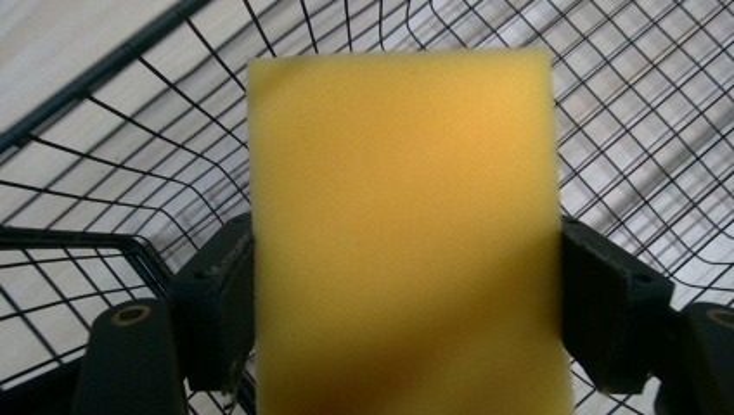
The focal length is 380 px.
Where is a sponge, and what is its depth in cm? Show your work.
Position in the image: (402, 234)
Opposite edges: (255, 240), (558, 230)
Span in pixels = √((558 - 255)² + (240 - 230)²) = 303 px
True span ≈ 6.4 cm
Distance = focal length × true span / span in pixels = 380 × 6.4 / 303 = 8.0 cm
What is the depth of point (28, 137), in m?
0.07
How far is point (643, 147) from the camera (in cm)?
14.6
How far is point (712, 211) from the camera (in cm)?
14.5
